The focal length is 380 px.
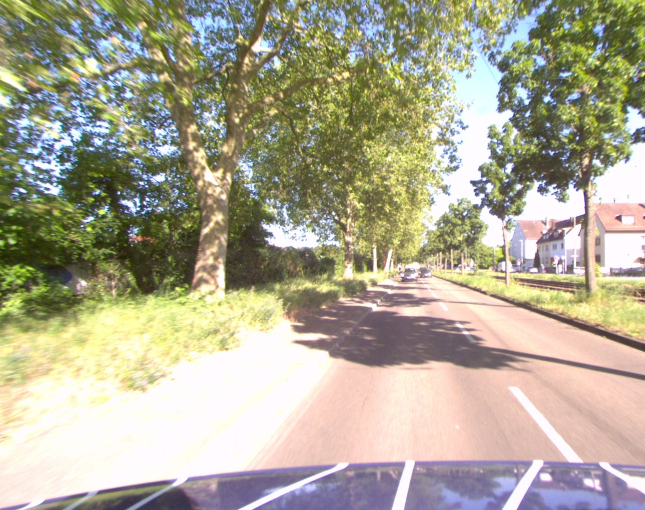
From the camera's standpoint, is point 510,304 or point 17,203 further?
point 510,304

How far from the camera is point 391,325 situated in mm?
10882

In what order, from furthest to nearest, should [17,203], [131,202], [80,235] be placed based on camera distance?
1. [131,202]
2. [80,235]
3. [17,203]

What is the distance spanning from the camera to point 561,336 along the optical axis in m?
7.91

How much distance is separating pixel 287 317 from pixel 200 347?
169 inches

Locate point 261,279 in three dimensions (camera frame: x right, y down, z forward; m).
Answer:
(-3.59, 1.65, 26.38)

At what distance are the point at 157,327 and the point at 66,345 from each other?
4.28 ft

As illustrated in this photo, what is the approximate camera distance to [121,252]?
17.0 m

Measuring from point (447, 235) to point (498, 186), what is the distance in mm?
29335

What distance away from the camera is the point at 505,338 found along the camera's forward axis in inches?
322

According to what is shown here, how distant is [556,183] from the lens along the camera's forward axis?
10.1 metres

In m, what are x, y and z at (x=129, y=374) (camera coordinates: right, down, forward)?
(-2.32, 1.53, 5.44)

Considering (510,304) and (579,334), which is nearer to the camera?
(579,334)

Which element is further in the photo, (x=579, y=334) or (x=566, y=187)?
(x=566, y=187)

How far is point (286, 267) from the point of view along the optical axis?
102ft

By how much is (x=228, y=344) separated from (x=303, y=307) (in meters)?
5.57

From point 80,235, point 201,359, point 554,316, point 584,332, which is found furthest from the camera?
point 80,235

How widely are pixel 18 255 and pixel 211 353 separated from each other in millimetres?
7522

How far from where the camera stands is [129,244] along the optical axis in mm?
17606

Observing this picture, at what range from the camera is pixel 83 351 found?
5768 mm

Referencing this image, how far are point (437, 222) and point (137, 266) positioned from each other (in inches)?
2309

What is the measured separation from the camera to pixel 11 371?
4772 millimetres

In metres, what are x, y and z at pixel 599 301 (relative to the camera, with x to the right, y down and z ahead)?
(8.05, 1.34, 9.44)
